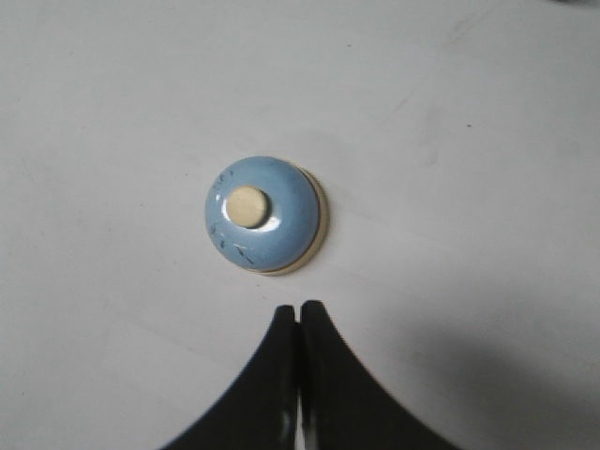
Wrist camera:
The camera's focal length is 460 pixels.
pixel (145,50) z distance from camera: 12 in.
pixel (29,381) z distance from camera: 11 in.
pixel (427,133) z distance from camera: 10 in.
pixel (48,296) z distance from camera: 11 in.
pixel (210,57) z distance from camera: 11 in.
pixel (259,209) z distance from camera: 9 in.
